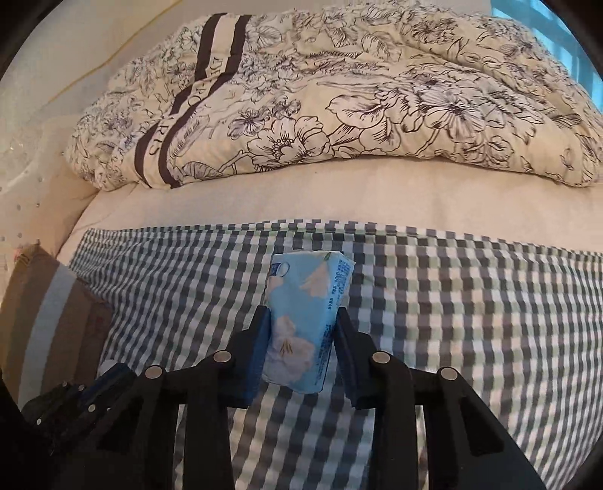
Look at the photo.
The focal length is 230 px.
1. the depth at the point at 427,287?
roughly 16.3 cm
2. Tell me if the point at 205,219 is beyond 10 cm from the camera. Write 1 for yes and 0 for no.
1
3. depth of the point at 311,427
roughly 12.8 cm
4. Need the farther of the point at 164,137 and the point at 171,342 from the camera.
the point at 164,137
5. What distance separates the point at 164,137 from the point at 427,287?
roughly 49.5 cm
